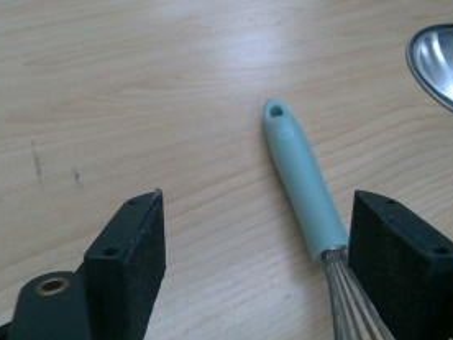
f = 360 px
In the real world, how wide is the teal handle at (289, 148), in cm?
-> 2.2 centimeters
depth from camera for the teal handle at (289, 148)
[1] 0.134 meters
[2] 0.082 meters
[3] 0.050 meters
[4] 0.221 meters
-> 4
